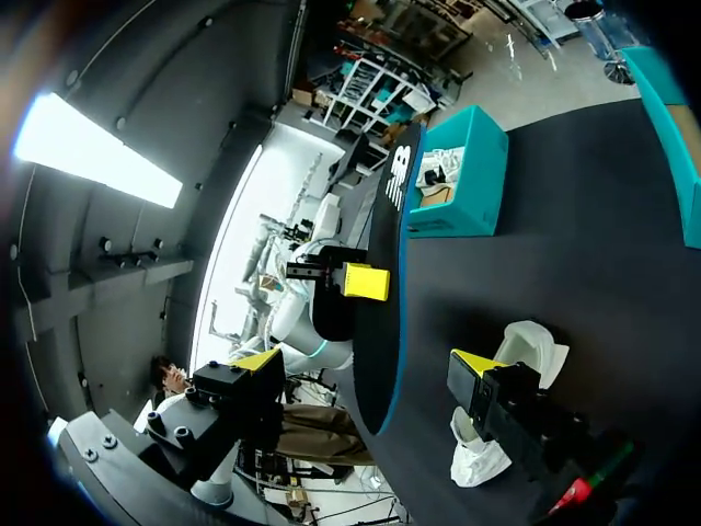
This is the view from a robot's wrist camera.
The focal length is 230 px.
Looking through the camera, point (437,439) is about 36 centimetres away.
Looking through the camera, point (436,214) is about 47 centimetres away.
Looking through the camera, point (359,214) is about 148 centimetres away.
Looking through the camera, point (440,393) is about 42 centimetres away.
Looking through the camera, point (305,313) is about 37 centimetres away.
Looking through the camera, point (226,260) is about 416 centimetres away.
